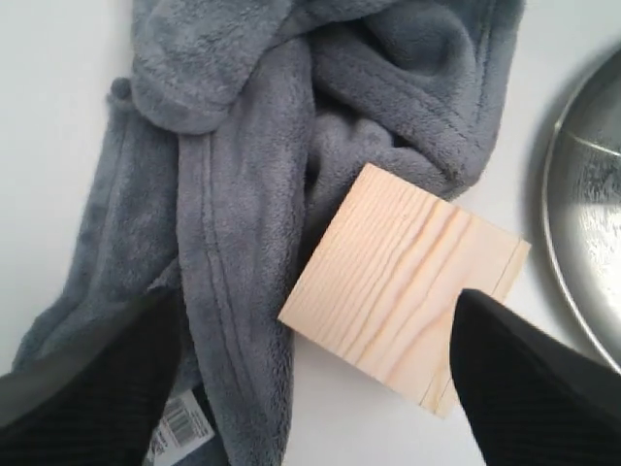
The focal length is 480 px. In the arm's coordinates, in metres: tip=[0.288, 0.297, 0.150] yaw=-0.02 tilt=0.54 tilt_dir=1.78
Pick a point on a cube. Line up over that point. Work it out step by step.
Cube: pixel (408, 292)
Where the gripper would land: (335, 326)
Error right in the picture: about 0.031 m
Error up in the picture: about 0.015 m
Picture right, in the arm's axes = (cos(yaw), sin(yaw)) = (cos(-0.02), sin(-0.02)) = (1.000, -0.020)
Picture up, in the arm's axes = (-sin(yaw), cos(yaw)) = (0.020, 1.000)
Move = error right * picture right + error up * picture up = 0.031 * (1.000, -0.020) + 0.015 * (0.020, 1.000) = (0.031, 0.014) m
Target = tip + move = (0.288, 0.297) + (0.031, 0.014) = (0.319, 0.311) m
Distance to move = sqrt(0.031^2 + 0.014^2) = 0.034 m
Lined up before the move (within 0.02 m)? 0.034 >= 0.02, so no
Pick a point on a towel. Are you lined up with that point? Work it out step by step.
Towel: pixel (243, 193)
Where the gripper would land: (335, 326)
Error right in the picture: about -0.051 m
Error up in the picture: about 0.065 m
Picture right, in the arm's axes = (cos(yaw), sin(yaw)) = (cos(-0.02), sin(-0.02)) = (1.000, -0.020)
Picture up, in the arm's axes = (-sin(yaw), cos(yaw)) = (0.020, 1.000)
Move = error right * picture right + error up * picture up = -0.051 * (1.000, -0.020) + 0.065 * (0.020, 1.000) = (-0.050, 0.066) m
Target = tip + move = (0.288, 0.297) + (-0.050, 0.066) = (0.238, 0.363) m
Distance to move = sqrt((-0.050)^2 + 0.066^2) = 0.083 m
Lined up (within 0.02 m)? 0.083 >= 0.02, so no
